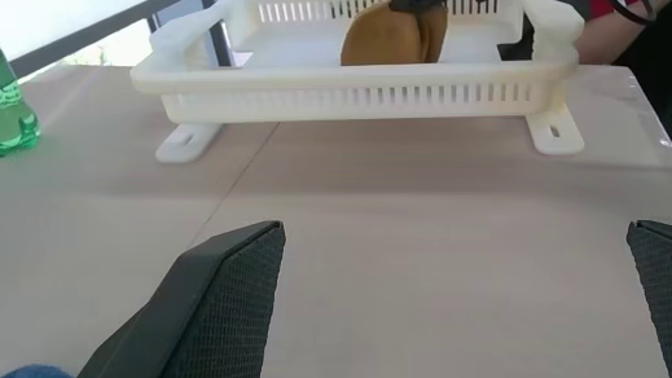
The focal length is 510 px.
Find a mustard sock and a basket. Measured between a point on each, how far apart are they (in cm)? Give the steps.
Mustard sock: pixel (390, 33), depth ~ 43.8 cm
Basket: pixel (356, 89), depth ~ 37.5 cm
Offset in the image plane ~ 6.6 cm
Depth offset = 43.8 - 37.5 = 6.3 cm
Distance = sqrt(offset in the image plane**2 + depth offset**2) = sqrt(6.6**2 + 6.3**2) = 9.1 cm
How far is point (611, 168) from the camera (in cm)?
42.6
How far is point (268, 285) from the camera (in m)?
0.094
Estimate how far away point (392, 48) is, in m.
0.442
